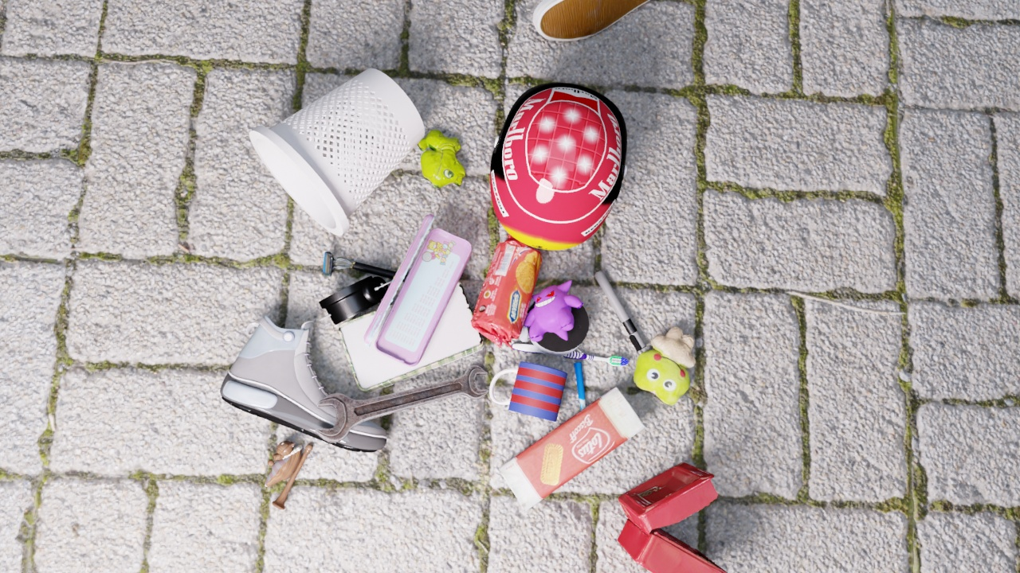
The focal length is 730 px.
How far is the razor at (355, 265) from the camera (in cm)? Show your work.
Edge pixels: (322, 266), (396, 271)
True size across the line of sight ≈ 11.6 cm
Size in pixels = √((396 - 322)² + (271 - 266)²) = 74 px
Depth = focal length · true size / size in pixels = 730 · 11.6 / 74 = 114.4 cm
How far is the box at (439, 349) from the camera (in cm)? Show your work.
Edge pixels: (347, 359), (472, 315)
True size across the line of sight ≈ 20.3 cm
Size in pixels = √((472 - 347)² + (359 - 315)²) = 133 px
Depth = focal length · true size / size in pixels = 730 · 20.3 / 133 = 111.4 cm
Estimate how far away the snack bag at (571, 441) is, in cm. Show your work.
Edge pixels: (510, 489), (631, 405)
True size across the line of sight ≈ 22.3 cm
Size in pixels = √((631 - 510)² + (489 - 405)²) = 147 px
Depth = focal length · true size / size in pixels = 730 · 22.3 / 147 = 110.7 cm
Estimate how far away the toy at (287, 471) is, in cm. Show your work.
Edge pixels: (311, 443), (279, 508)
True size across the line of sight ≈ 10.9 cm
Size in pixels = √((311 - 279)² + (508 - 443)²) = 72 px
Depth = focal length · true size / size in pixels = 730 · 10.9 / 72 = 110.5 cm
